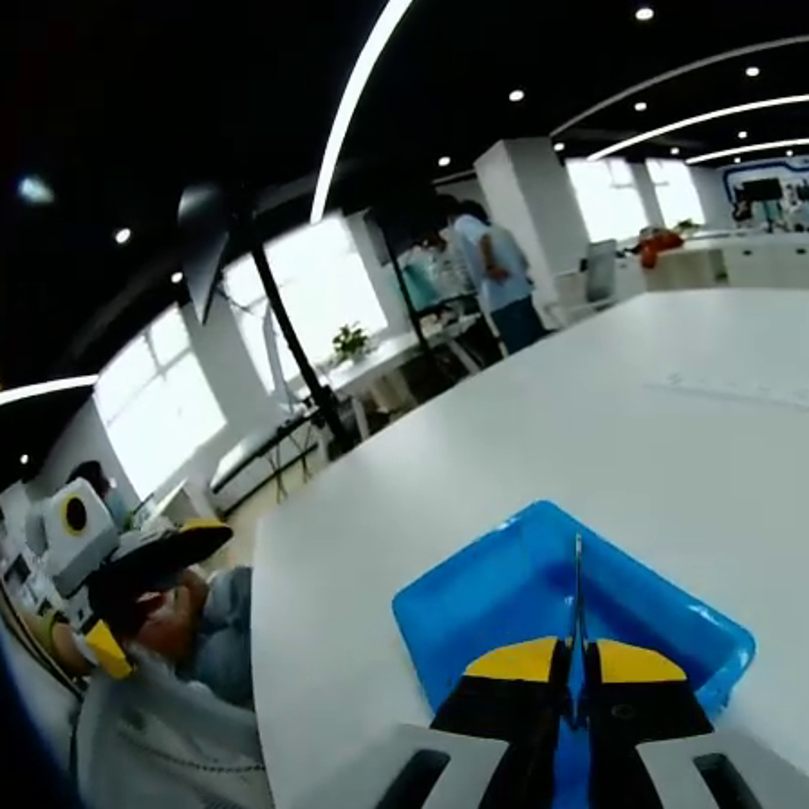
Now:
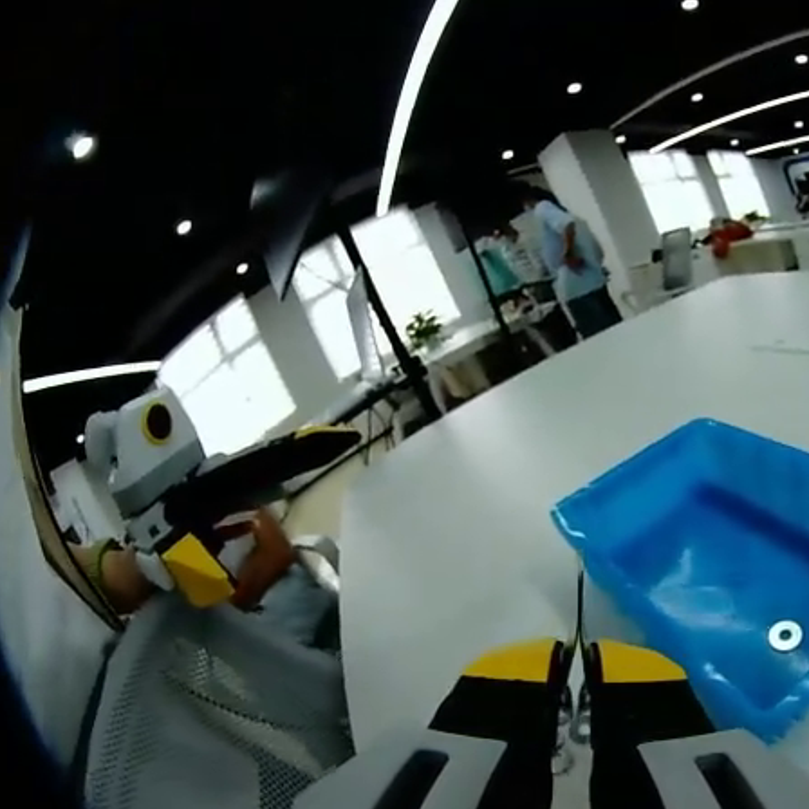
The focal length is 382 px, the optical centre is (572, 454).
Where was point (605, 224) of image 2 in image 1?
[535, 233]
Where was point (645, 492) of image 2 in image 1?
[488, 576]
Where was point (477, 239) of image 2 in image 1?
[403, 251]
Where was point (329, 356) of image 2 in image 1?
[258, 368]
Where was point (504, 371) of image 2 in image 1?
[427, 385]
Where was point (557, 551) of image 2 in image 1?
hidden
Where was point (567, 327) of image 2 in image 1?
[491, 338]
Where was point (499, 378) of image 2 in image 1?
[420, 395]
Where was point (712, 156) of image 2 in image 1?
[651, 164]
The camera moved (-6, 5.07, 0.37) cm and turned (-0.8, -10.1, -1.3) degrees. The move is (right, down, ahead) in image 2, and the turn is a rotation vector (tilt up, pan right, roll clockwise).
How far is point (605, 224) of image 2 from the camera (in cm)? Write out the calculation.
Same point in image 1: (535, 233)
Lens distortion: too large to triangulate
Depth by eye ~ 336.9 cm
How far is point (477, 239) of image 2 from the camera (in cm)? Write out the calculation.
Same point in image 1: (403, 251)
Lens distortion: too large to triangulate
Depth by eye ~ 155.7 cm
